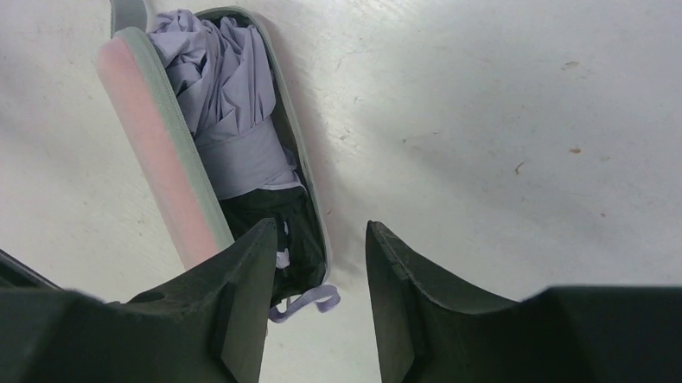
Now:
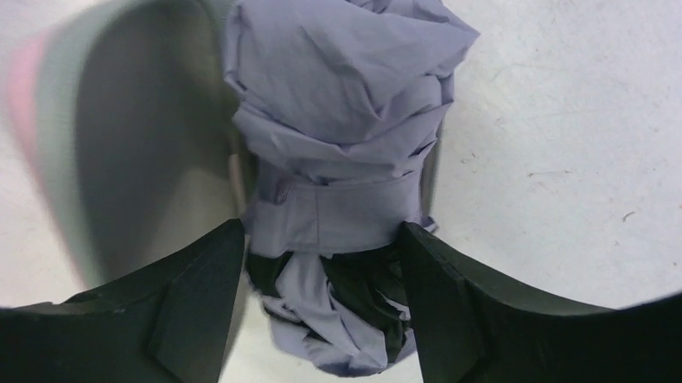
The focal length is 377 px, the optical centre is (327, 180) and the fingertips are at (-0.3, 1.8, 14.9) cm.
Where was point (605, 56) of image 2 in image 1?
[418, 30]
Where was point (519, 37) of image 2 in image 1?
[343, 33]
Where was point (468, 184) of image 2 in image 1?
[356, 157]
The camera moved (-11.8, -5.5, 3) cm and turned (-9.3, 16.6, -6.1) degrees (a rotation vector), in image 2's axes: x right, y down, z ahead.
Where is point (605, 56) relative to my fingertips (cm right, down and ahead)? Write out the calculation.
In image 1: (418, 30)
Lens distortion: small
Corrected for the turn = (418, 30) rotated by (9.3, -16.6, 6.1) degrees = (329, -34)
Disparity in x = 329 - 605 = -276 px
Pixels from centre = 329 - 327 = 2 px
Depth = (focal length * move right - pixels from centre * move ahead) / disparity = (377 * (-11.8) - 2 * 3) / (-276) = (-4448.6 - 6) / (-276) = -4454.6 / (-276) = 16.1 cm
Right of the camera: about 12.1 cm
Down from the camera: about -5.4 cm
From the fingertips = (right, down, depth) - fingertips = (12.1, -5.4, 16.1) - (-0.3, 1.8, 14.9) = (12.4, -7.2, 1.2) cm
Between the fingers? no
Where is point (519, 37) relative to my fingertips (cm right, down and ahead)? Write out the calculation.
In image 1: (343, 33)
Lens distortion: small
Corrected for the turn = (343, 33) rotated by (9.3, -16.6, 6.1) degrees = (250, -51)
Disparity in x = 250 - 519 = -269 px
Pixels from centre = 250 - 327 = -77 px
Depth = (focal length * move right - pixels from centre * move ahead) / disparity = (377 * (-11.8) - (-77) * 3) / (-269) = (-4448.6 - (-231)) / (-269) = -4217.6 / (-269) = 15.7 cm
Right of the camera: about 8.1 cm
Down from the camera: about -6.1 cm
From the fingertips = (right, down, depth) - fingertips = (8.1, -6.1, 15.7) - (-0.3, 1.8, 14.9) = (8.4, -7.9, 0.8) cm
Between the fingers? no
